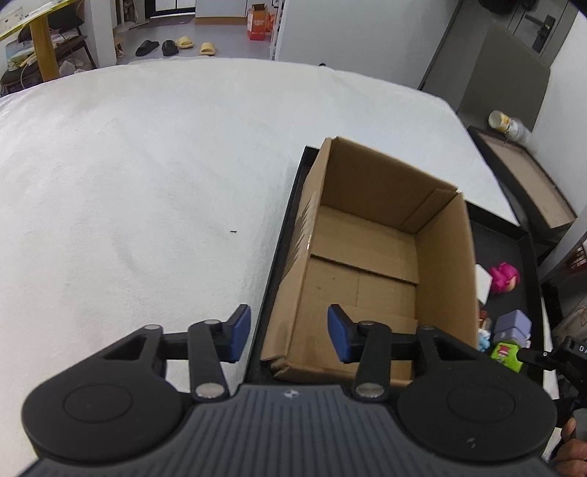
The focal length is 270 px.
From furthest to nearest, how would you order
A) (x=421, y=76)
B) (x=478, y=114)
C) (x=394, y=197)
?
(x=421, y=76)
(x=478, y=114)
(x=394, y=197)

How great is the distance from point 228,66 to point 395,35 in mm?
1307

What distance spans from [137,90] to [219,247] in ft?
1.416

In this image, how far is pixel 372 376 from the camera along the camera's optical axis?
0.220 feet

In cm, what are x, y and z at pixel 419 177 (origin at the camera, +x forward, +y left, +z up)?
(25.9, -13.4, 7.4)

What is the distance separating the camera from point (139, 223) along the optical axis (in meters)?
0.286

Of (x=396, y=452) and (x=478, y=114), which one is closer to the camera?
(x=396, y=452)

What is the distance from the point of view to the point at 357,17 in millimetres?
1108

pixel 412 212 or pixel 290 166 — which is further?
pixel 290 166

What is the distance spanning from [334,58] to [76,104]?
1.473 m

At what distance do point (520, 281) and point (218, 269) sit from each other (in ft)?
1.530

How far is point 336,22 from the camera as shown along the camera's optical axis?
1.153 meters

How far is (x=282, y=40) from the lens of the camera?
1.280m

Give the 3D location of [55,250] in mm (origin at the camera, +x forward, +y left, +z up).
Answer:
(247, 289, -3)

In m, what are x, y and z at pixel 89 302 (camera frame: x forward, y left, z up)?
(0.229, 0.211, -0.058)

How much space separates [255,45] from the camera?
1.670 meters

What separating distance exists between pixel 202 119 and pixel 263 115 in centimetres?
10.4

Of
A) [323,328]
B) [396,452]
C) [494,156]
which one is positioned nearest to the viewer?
[396,452]

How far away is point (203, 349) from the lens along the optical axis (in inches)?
3.18

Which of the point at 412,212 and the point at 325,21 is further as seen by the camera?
the point at 325,21

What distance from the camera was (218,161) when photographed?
0.354 meters

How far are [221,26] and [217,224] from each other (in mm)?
2604

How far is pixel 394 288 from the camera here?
0.943 feet
